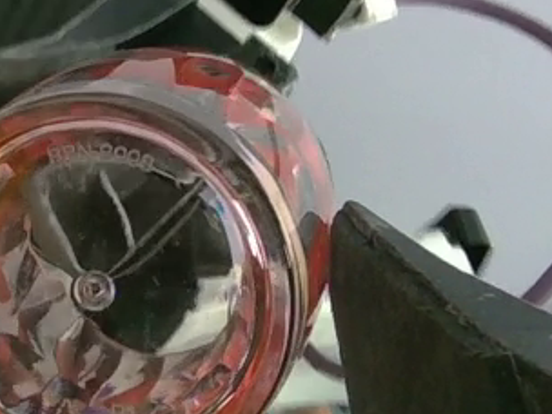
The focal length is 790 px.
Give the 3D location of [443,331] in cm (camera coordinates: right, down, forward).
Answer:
(1.9, 1.4, 9.8)

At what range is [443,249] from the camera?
19.46 inches

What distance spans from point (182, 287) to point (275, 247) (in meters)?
0.015

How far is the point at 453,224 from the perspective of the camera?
50.7 cm

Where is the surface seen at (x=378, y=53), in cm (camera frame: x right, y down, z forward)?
(9.8, -15.3, 79.8)

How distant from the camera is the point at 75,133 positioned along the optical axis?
0.382 ft

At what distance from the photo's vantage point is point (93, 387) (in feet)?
0.401

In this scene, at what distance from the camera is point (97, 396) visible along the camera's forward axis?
0.401ft

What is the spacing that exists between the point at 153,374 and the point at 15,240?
30 millimetres

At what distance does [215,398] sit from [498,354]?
50mm

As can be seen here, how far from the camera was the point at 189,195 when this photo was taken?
0.390 ft

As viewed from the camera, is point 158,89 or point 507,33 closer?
point 158,89

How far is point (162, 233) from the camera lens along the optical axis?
120 millimetres

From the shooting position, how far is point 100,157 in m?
0.118

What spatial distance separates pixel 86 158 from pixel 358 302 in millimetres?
49

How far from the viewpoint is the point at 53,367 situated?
0.122m

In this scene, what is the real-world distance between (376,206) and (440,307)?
2.565ft

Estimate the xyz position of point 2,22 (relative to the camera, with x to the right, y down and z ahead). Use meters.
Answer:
(-0.237, -0.159, 0.643)
